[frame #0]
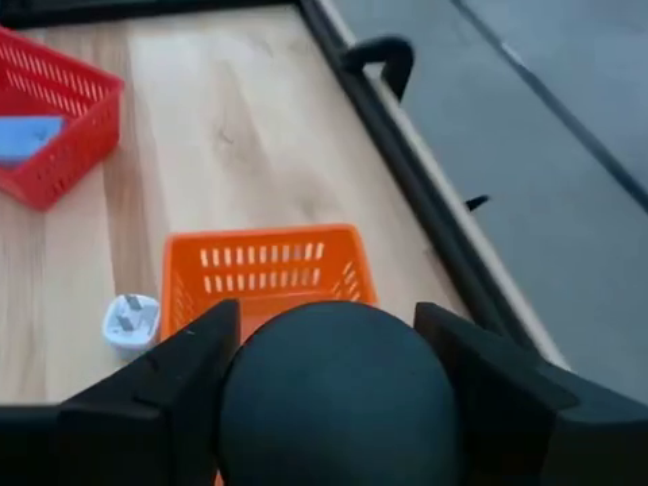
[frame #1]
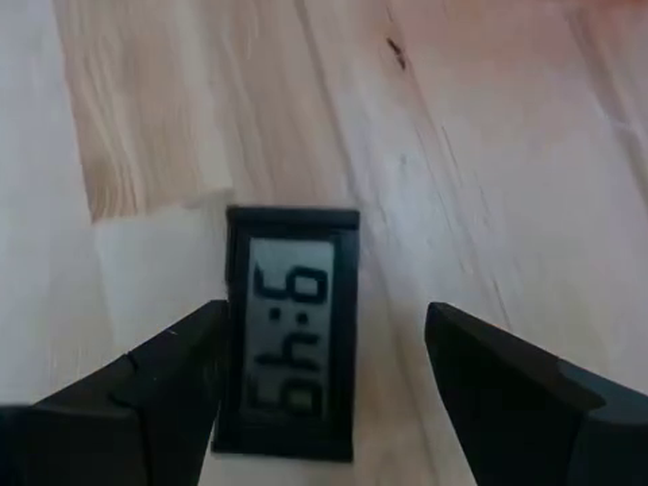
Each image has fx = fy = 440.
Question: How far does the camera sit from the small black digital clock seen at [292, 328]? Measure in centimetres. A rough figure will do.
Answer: 11 centimeters

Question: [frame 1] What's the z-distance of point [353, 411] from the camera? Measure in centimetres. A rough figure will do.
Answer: 11 centimeters

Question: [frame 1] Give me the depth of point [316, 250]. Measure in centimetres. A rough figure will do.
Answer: 11 centimeters

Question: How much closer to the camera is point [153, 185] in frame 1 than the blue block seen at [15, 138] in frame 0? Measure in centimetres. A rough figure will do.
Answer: 17 centimeters

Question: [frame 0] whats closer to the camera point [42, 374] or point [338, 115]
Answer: point [42, 374]

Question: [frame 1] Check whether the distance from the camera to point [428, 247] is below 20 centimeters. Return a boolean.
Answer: true

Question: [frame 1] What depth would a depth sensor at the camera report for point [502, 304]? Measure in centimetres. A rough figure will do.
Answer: 13 centimeters

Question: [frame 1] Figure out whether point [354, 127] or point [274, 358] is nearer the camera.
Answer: point [274, 358]

